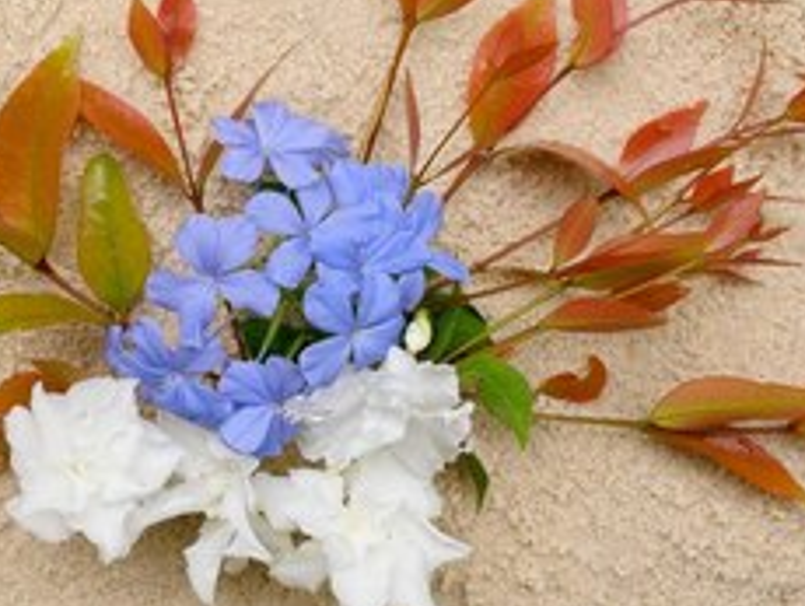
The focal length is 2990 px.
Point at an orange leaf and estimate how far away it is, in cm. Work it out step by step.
Pixel: (33, 145)
Opposite edges: (19, 229), (61, 43)
Apparent size = √((61 - 19)² + (229 - 43)²) = 191 px
Actual size ≈ 5.3 cm
Distance from the camera = focal length × actual size / apparent size = 2990 × 5.3 / 191 = 83.0 cm
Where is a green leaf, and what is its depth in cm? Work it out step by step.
Pixel: (113, 236)
Opposite edges: (99, 155), (120, 310)
Apparent size = √((120 - 99)² + (310 - 155)²) = 156 px
Actual size ≈ 4.3 cm
Distance from the camera = focal length × actual size / apparent size = 2990 × 4.3 / 156 = 82.4 cm
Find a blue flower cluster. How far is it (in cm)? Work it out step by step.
Pixel: (285, 281)
Opposite edges: (169, 411), (383, 166)
Apparent size = √((383 - 169)² + (411 - 166)²) = 325 px
Actual size ≈ 8.7 cm
Distance from the camera = focal length × actual size / apparent size = 2990 × 8.7 / 325 = 80.0 cm
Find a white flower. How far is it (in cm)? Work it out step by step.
Pixel: (362, 537)
Opposite edges: (260, 478), (432, 579)
Apparent size = √((432 - 260)² + (579 - 478)²) = 199 px
Actual size ≈ 5.4 cm
Distance from the camera = focal length × actual size / apparent size = 2990 × 5.4 / 199 = 81.1 cm
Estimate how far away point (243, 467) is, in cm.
81.2
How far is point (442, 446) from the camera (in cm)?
81.2
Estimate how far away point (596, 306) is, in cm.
82.1
